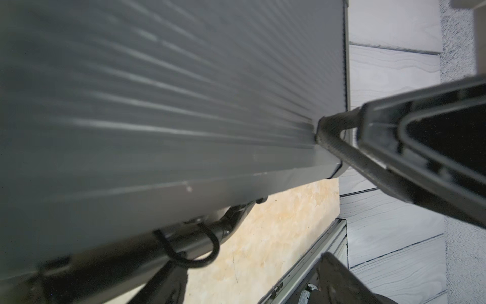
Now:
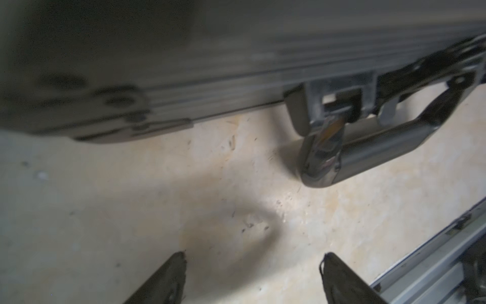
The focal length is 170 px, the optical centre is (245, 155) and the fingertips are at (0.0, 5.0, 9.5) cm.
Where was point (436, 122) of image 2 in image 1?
[228, 227]
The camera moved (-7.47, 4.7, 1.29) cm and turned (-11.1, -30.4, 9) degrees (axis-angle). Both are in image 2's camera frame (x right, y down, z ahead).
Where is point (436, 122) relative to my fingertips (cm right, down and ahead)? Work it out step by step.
Match in image 1: (228, 227)
Lens distortion: small
Without the rotation = (228, 227) rotated by (11.1, 30.4, -9) degrees = (331, 190)
Disparity in x = 331 − 436 = -105 px
Pixels from centre = 331 − 245 = 86 px
Depth = (focal length × move right − pixels from centre × move ahead) / disparity = (170 × (-7.47) − 86 × 1.29) / (-105) = (-1269.9 − 110.94) / (-105) = -1380.84 / (-105) = 13.2 cm
Right of the camera = (x − centre x) × depth / focal length = (436 − 245) × 13.2 / 170 = 14.8 cm
Down from the camera = (y − centre y) × depth / focal length = (122 − 155) × 13.2 / 170 = -2.6 cm
From the fingertips = (right, down, depth) − fingertips = (14.8, -2.6, 13.2) − (0.0, 5.0, 9.5) = (14.8, -7.6, 3.7) cm
Between the fingers? no
